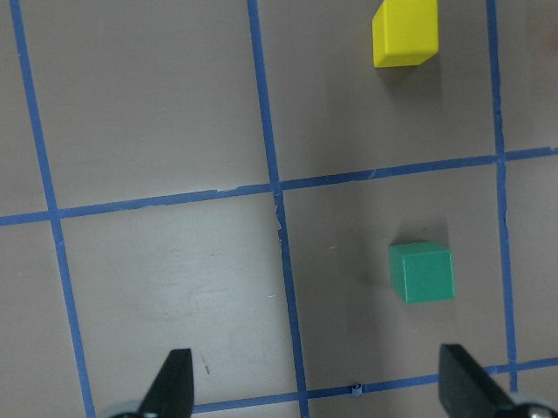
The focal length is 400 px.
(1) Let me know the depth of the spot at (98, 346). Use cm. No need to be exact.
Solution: 45 centimeters.
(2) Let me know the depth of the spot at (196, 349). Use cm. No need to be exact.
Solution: 45 centimeters.
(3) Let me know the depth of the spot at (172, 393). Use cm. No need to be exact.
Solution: 12 centimeters.
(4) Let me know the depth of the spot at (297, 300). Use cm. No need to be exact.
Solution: 45 centimeters.
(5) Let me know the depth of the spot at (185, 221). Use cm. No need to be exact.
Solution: 43 centimeters.
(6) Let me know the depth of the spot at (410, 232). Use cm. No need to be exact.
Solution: 44 centimeters.
